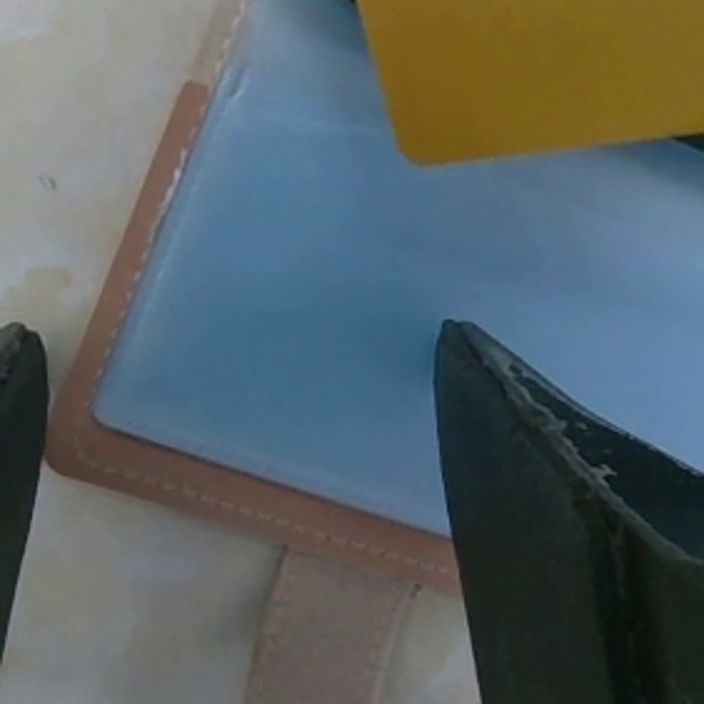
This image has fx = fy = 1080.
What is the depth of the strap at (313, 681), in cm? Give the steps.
Physical size ≈ 2.0 cm
Endpoints: (253, 667), (374, 696)
Apparent size = sqrt((374 - 253)^2 + (696 - 667)^2) = 124 px
Depth = focal length * physical size / apparent size = 1080 * 2.0 / 124 = 17.4 cm
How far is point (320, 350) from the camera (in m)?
0.148
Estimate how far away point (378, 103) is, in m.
0.140
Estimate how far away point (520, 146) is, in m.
0.113
